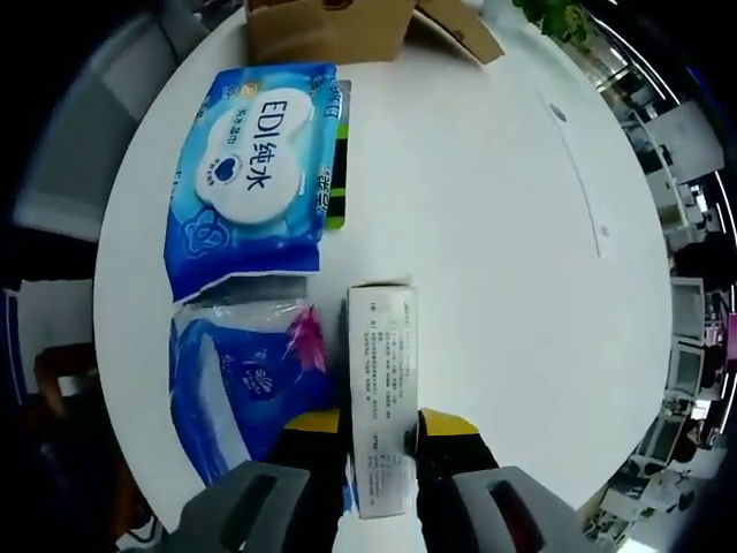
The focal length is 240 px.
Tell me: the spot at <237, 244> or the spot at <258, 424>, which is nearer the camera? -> the spot at <258, 424>
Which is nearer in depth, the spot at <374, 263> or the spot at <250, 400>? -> the spot at <250, 400>
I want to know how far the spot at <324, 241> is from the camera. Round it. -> about 15 centimetres
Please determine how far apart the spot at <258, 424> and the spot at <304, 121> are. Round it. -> about 17 centimetres
